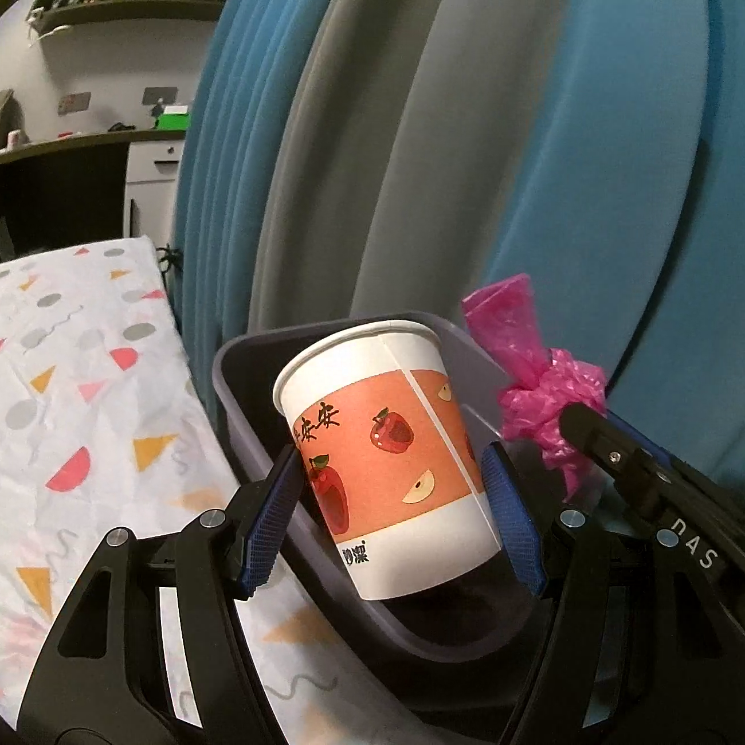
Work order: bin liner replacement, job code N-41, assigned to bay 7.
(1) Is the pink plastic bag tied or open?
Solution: Tied in a knot
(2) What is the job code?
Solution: The job code is N-41.
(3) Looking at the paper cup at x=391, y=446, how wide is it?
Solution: About 5.1 centimetres
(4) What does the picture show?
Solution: A gripper holds a paper cup over a dark grey bin, beside a patterned white cloth and blue and grey curtains.
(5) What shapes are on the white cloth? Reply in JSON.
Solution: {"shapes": ["triangles", "semicircles", "ovals", "squiggles"]}
